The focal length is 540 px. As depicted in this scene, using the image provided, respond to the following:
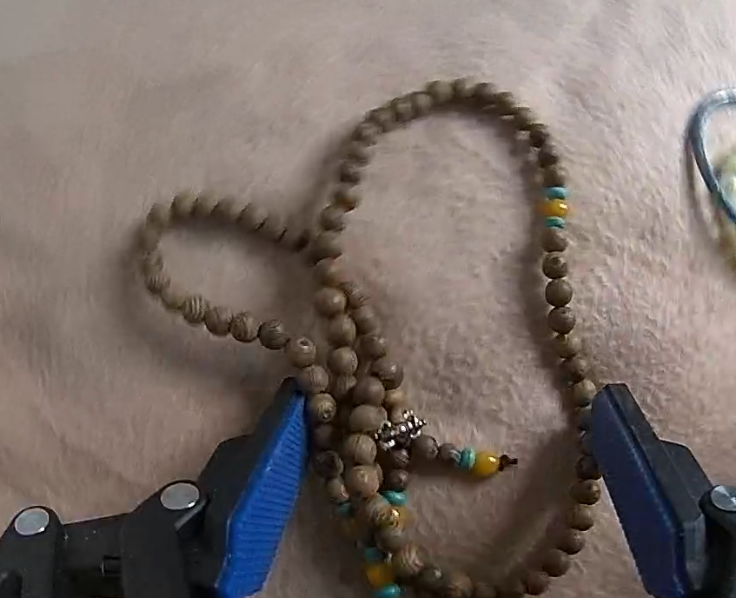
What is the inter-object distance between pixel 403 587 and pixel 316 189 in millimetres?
110

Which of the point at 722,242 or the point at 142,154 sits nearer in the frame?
the point at 722,242

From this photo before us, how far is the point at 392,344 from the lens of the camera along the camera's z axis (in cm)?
13.9

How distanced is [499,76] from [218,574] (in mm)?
158

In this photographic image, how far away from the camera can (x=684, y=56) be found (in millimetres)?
160

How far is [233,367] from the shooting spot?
0.141m

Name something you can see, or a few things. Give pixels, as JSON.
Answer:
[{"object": "tangled wooden bead necklace", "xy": [361, 333]}]

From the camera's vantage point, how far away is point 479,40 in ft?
0.541

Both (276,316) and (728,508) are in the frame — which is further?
(276,316)

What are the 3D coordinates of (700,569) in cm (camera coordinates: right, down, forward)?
(4.5, 4.0, 5.9)

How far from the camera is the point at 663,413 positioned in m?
0.128

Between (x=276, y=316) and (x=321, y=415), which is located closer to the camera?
(x=321, y=415)

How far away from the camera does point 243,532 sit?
0.080 m

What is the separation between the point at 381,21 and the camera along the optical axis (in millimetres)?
169

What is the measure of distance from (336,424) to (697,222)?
0.399 ft

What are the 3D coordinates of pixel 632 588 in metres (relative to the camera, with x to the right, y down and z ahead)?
(0.067, 0.080, 0.117)

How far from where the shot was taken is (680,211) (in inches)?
5.64

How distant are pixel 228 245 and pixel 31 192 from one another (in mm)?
83
